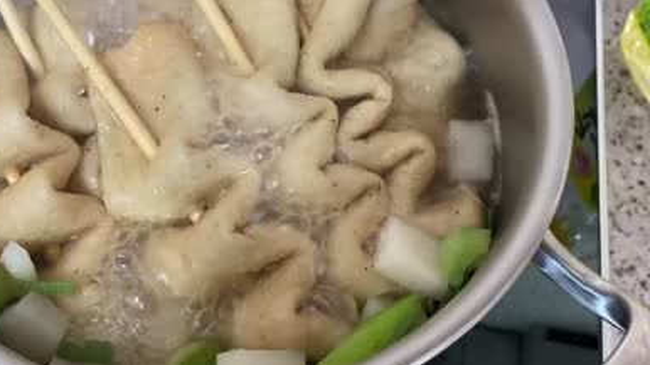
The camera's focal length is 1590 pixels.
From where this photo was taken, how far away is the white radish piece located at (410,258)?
54.0 centimetres.
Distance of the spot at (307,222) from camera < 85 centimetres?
Yes.
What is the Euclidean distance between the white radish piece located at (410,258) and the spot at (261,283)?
5.2 centimetres.
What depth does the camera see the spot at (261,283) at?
54.6 centimetres.
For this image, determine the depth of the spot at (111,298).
54.9 centimetres.
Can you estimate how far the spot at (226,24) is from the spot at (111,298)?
10.5 centimetres.
